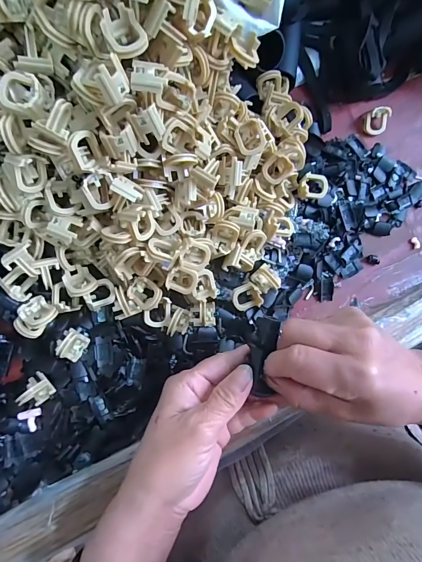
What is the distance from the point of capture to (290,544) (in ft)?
0.645

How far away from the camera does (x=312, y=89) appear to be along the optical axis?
334 millimetres

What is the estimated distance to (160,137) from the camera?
8.58 inches

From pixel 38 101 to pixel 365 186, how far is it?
284mm

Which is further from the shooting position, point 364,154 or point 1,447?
point 364,154

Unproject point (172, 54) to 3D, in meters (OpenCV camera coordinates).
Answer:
(-0.023, -0.138, 0.203)

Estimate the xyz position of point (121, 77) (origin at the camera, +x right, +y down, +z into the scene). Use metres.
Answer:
(-0.051, -0.116, 0.191)

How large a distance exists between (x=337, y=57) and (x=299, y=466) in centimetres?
38.2

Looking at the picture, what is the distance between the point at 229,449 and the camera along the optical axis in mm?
280

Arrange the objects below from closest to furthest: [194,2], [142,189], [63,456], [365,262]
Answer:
[194,2] → [142,189] → [63,456] → [365,262]

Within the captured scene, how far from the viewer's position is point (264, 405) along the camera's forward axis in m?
0.236

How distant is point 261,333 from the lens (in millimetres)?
233

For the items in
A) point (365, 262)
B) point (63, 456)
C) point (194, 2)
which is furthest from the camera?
point (365, 262)

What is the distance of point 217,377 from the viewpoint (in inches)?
9.15

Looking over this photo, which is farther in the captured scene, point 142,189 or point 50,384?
point 50,384

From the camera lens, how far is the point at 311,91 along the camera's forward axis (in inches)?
13.16

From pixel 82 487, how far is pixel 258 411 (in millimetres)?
153

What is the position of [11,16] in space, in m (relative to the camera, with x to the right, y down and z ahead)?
(-0.112, -0.150, 0.188)

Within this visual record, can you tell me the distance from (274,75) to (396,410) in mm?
278

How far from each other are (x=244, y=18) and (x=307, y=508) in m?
0.335

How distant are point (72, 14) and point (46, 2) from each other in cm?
3.0

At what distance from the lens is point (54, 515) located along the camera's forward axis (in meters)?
0.257

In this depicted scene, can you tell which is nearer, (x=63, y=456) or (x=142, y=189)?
(x=142, y=189)
